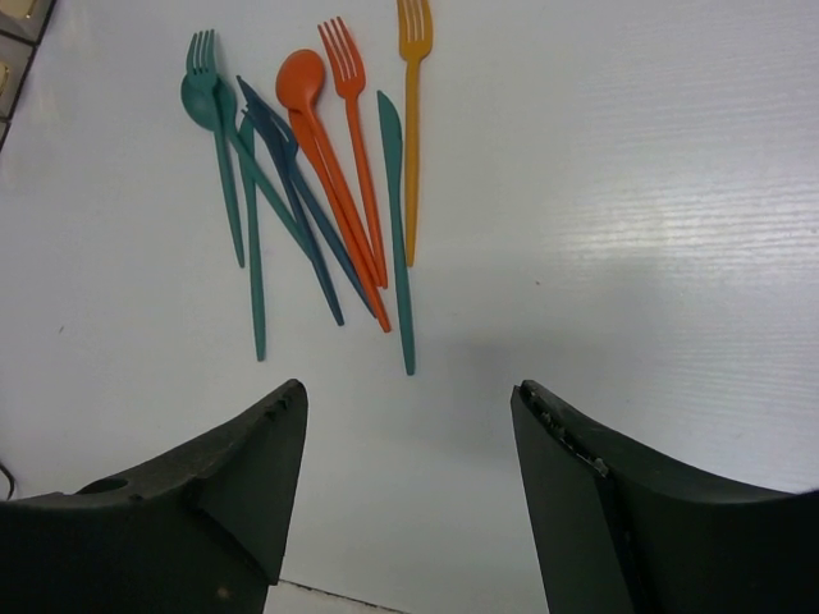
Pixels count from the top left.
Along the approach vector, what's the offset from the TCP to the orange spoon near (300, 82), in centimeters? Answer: 26.2 centimeters
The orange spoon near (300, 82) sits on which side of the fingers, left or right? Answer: left
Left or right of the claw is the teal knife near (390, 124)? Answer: left
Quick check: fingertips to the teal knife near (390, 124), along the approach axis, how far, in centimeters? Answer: 22.7 centimeters
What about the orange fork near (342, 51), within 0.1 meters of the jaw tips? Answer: no
